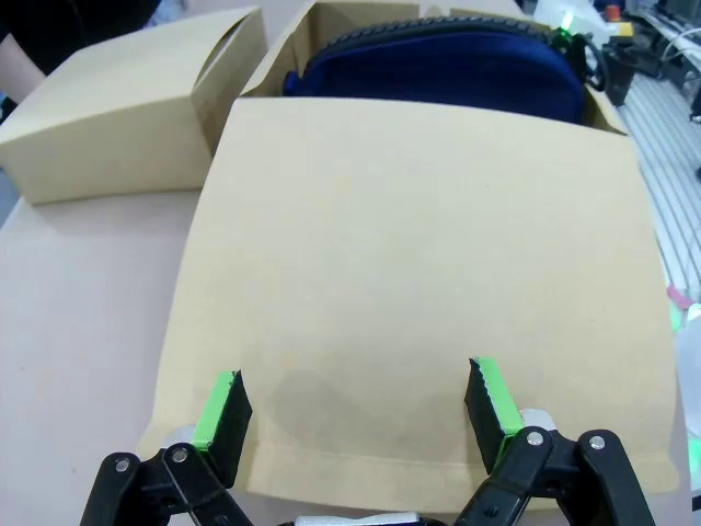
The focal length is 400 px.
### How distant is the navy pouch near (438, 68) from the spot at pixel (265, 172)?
13.3 cm

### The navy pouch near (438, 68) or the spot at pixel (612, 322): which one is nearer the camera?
The spot at pixel (612, 322)

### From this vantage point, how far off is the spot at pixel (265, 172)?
19.3 cm

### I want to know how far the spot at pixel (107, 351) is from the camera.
22.0 cm

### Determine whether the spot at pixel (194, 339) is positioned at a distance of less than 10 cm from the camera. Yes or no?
No

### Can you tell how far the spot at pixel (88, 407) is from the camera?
19.9 cm

